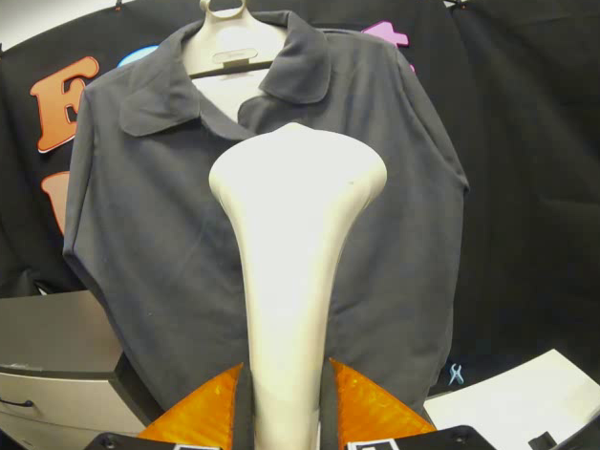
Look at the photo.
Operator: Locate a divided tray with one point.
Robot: not in view
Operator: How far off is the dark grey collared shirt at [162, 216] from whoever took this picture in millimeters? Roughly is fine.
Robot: 306
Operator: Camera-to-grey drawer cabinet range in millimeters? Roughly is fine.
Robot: 301
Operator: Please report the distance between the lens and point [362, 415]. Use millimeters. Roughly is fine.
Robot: 83
